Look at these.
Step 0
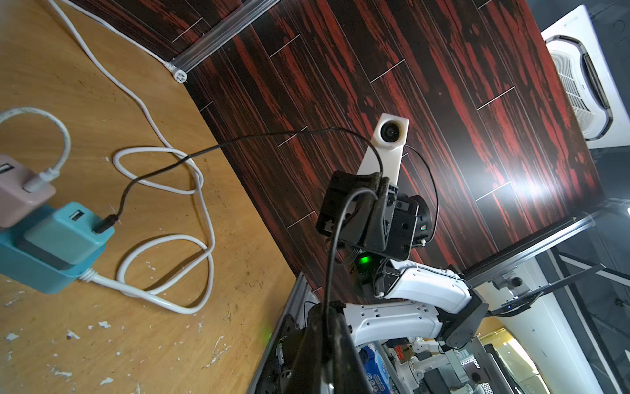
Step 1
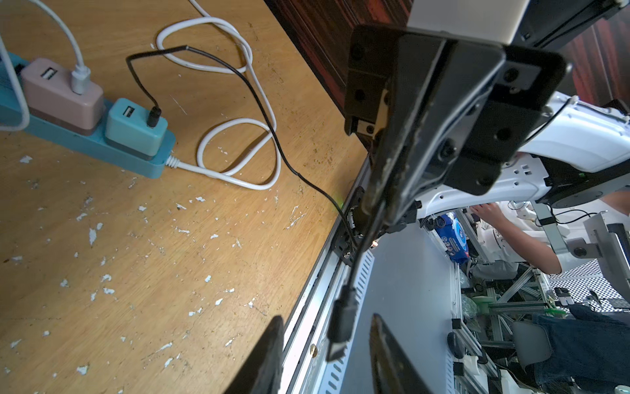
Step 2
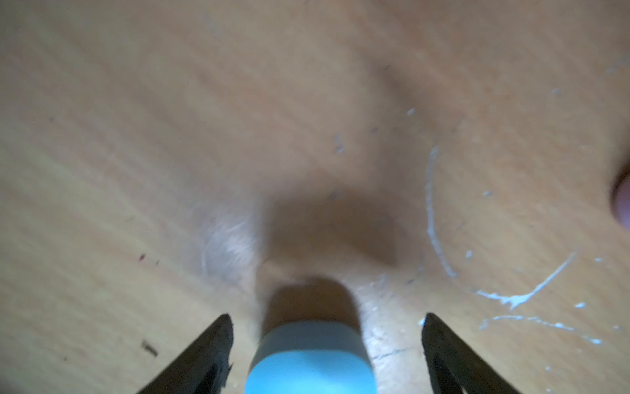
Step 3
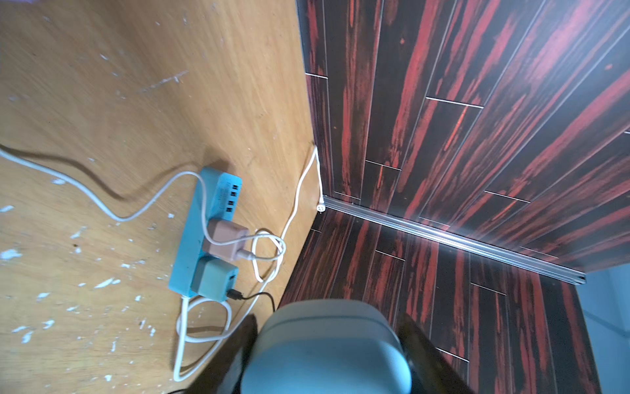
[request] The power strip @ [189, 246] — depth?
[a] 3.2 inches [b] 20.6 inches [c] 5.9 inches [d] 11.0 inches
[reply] [d] 11.0 inches
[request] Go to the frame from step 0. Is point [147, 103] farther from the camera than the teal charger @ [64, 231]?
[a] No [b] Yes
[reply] [b] Yes
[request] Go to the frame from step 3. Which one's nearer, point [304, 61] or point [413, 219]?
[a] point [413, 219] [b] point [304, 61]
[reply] [b] point [304, 61]
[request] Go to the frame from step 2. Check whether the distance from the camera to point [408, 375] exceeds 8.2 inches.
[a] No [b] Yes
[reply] [a] No
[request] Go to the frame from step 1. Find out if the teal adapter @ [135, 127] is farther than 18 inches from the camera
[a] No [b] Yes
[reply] [a] No
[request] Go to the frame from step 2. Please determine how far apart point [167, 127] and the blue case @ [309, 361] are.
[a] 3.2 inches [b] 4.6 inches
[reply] [b] 4.6 inches
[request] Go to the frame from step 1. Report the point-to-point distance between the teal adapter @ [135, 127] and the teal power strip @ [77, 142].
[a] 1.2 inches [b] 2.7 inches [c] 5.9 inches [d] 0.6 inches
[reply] [b] 2.7 inches
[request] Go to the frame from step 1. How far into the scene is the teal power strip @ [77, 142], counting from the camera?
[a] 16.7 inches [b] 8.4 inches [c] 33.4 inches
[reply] [b] 8.4 inches
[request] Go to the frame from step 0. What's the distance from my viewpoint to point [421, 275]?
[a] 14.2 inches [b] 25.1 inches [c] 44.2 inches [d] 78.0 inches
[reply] [a] 14.2 inches
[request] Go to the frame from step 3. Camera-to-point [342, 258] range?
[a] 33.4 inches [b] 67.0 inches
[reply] [a] 33.4 inches
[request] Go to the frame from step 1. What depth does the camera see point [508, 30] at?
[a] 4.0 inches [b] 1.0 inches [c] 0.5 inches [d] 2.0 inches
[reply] [a] 4.0 inches
